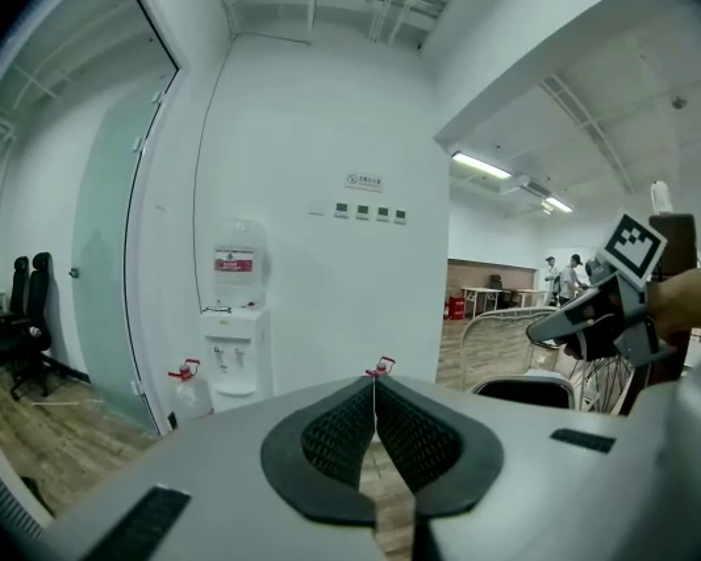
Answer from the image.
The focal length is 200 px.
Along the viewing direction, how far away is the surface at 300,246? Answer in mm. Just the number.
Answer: 1139
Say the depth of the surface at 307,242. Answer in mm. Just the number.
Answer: 1142
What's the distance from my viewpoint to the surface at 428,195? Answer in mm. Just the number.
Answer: 1242
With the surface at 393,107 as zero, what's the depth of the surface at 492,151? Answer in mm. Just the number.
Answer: 1471
